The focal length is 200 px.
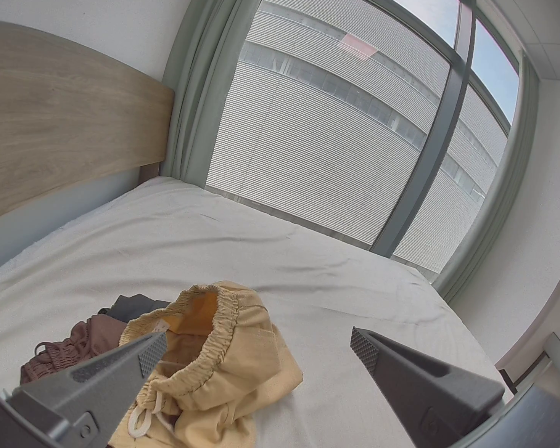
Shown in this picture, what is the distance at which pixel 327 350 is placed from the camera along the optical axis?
41.4 centimetres

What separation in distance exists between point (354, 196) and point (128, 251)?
1326 millimetres

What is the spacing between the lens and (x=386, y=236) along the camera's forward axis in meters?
1.430

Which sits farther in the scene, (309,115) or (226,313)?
(309,115)

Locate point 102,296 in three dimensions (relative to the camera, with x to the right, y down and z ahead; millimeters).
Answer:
(-337, 138, 271)

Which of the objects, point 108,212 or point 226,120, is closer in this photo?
point 108,212

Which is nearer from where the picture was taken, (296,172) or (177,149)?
(177,149)

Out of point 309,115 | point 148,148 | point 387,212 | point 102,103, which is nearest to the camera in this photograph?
point 102,103

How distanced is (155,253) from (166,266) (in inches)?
2.29

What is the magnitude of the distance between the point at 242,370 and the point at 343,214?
1.329 m

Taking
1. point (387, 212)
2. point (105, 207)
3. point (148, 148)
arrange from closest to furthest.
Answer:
point (105, 207), point (148, 148), point (387, 212)

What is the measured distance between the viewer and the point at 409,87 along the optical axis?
1088 mm

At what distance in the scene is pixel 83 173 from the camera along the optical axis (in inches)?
16.34

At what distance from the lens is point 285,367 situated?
0.274 m

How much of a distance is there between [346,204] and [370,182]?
9.07 inches

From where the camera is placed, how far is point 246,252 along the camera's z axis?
65.1cm

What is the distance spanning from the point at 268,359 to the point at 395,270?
1266 mm

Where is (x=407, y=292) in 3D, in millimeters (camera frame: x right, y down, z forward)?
(698, 355, 942)

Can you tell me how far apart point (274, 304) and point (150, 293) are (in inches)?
11.85

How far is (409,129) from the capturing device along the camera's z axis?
1201 mm

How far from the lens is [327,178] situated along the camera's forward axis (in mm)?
1274

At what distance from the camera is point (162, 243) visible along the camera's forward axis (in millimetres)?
494

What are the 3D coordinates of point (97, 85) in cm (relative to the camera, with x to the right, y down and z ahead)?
(-50.9, -41.7, 35.5)
